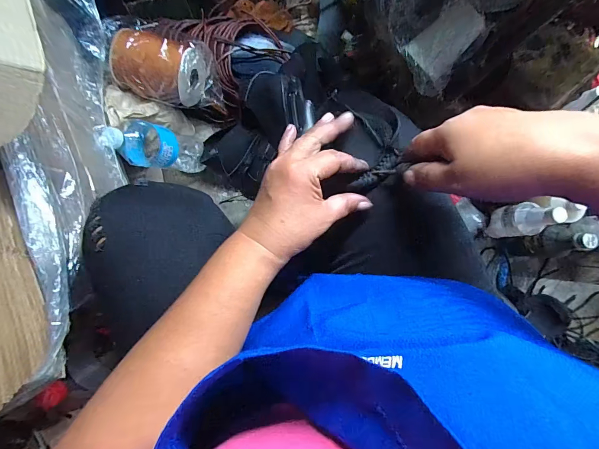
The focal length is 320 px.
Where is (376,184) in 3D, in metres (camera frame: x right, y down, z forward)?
(0.075, -0.039, 0.314)

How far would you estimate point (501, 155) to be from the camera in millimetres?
201

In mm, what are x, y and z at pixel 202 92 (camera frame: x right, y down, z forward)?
(-203, -275, 673)

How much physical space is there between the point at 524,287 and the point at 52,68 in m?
1.00

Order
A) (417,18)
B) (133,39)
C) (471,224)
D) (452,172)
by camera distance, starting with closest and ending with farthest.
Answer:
(452,172), (417,18), (133,39), (471,224)

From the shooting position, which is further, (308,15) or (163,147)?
(308,15)

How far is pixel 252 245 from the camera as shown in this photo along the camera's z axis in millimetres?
265

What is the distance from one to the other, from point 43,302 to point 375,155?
350 mm

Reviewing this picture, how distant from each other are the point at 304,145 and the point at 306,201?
0.173 feet

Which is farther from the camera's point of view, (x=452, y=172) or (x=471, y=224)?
(x=471, y=224)

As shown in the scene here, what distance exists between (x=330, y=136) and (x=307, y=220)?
0.08 metres

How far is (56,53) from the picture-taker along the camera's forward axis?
0.44m

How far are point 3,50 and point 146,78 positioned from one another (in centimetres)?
37.0

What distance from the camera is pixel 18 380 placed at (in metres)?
0.28

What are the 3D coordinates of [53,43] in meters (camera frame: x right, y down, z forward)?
(-0.338, -0.248, 0.443)

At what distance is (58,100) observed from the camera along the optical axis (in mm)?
425

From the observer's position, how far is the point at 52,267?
0.31m

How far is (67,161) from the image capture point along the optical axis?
0.35 m

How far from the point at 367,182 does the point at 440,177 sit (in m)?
0.08

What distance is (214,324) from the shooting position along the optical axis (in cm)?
24.5

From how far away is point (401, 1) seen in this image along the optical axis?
0.44 m

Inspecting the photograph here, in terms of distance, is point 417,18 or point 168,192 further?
point 417,18

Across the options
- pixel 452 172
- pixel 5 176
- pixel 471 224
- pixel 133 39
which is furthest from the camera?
pixel 471 224
